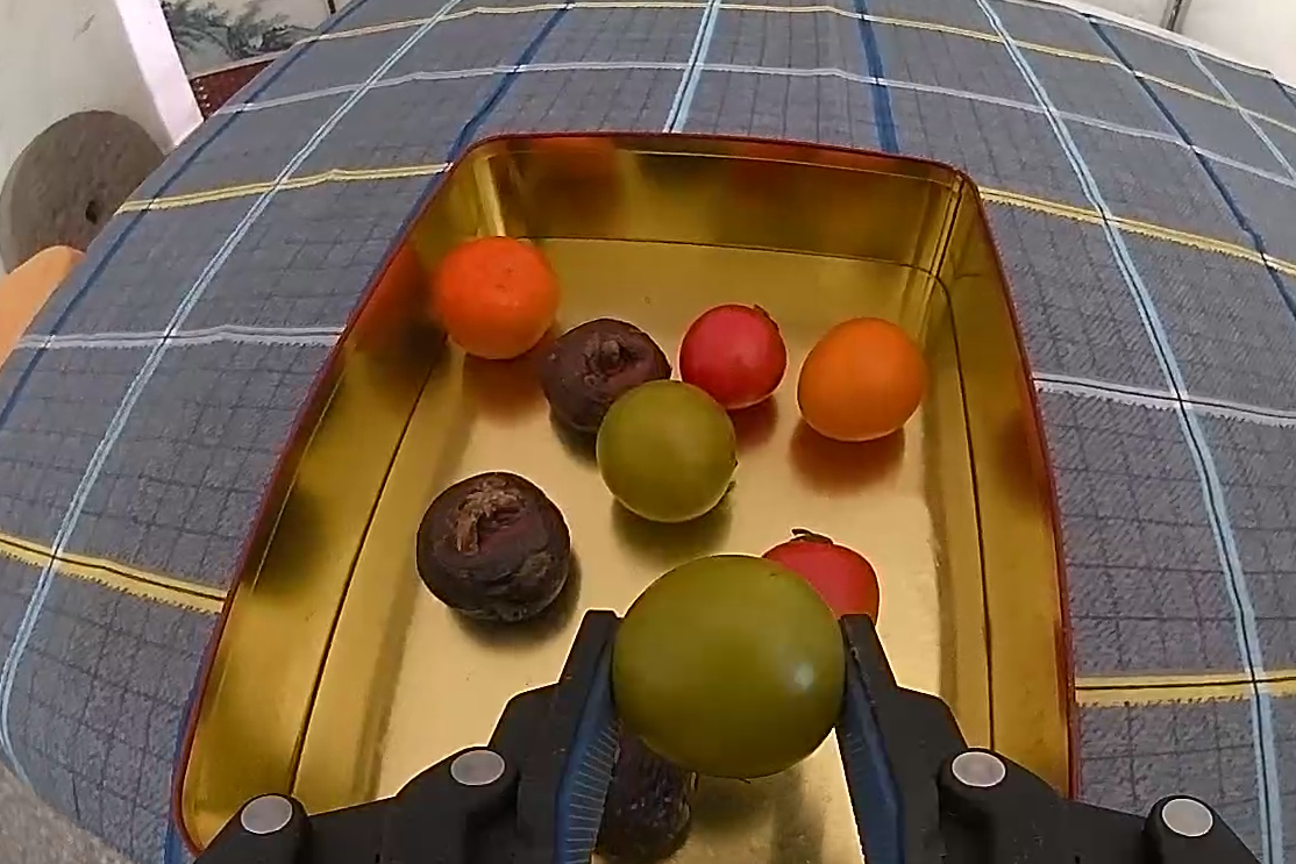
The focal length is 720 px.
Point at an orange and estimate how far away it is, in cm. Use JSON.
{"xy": [866, 375], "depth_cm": 19.2}
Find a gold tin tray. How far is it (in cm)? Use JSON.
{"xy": [342, 684], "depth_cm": 16.4}
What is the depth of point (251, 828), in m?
0.057
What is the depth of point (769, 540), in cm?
19.5
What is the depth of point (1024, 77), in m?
0.380
